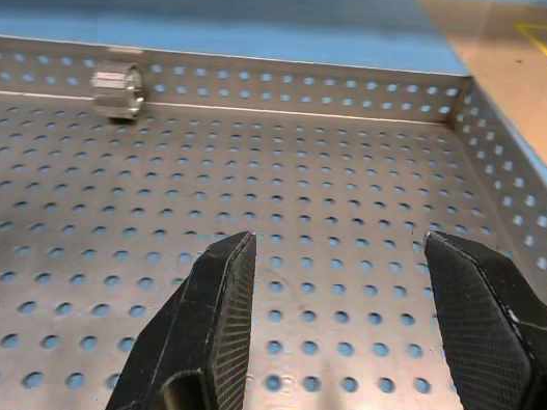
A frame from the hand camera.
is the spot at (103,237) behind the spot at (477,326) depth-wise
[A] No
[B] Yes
[B] Yes
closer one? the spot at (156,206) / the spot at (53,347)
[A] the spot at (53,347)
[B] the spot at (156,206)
[A] the spot at (53,347)
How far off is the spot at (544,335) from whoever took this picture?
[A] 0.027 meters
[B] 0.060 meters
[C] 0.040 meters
[B] 0.060 meters
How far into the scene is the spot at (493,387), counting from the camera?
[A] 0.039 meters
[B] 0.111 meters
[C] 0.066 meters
[C] 0.066 meters
